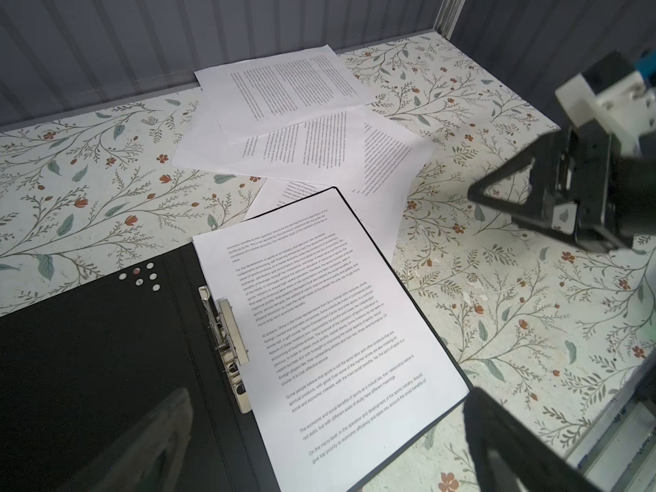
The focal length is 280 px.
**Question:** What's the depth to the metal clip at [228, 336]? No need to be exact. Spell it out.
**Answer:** Twenty-nine centimetres

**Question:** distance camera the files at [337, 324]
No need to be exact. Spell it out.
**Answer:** Thirty-two centimetres

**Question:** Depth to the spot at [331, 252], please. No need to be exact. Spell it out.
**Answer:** Thirty-seven centimetres

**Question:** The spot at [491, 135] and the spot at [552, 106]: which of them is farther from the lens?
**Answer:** The spot at [552, 106]

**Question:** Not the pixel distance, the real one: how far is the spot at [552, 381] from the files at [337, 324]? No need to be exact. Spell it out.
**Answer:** Twenty-six centimetres

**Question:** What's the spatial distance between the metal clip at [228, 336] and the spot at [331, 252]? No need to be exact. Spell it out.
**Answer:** Sixteen centimetres

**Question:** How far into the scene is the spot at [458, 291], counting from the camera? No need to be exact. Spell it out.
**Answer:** Thirty-six centimetres

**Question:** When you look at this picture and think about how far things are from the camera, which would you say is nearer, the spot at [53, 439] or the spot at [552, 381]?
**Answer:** The spot at [53, 439]

